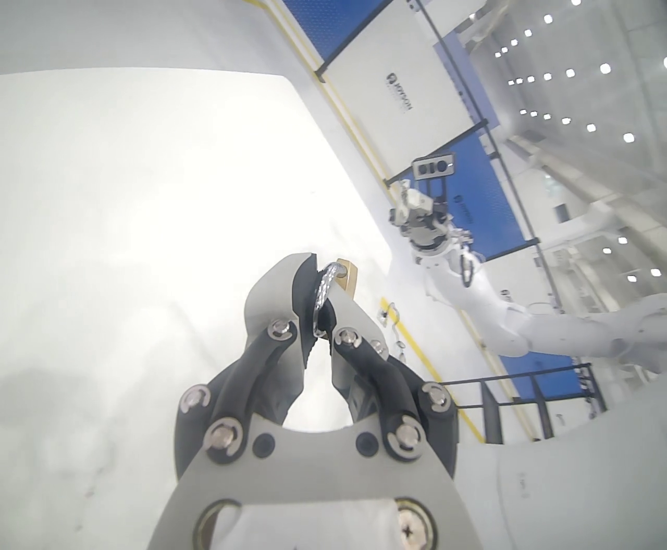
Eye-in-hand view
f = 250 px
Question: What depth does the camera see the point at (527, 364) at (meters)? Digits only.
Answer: 3.55

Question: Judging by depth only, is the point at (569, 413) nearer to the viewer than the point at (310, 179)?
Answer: No

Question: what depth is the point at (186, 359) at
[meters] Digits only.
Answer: 0.25

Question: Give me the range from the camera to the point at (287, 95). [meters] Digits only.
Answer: 0.61

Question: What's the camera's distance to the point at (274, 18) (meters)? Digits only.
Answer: 2.40

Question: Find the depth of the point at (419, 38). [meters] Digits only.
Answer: 2.17

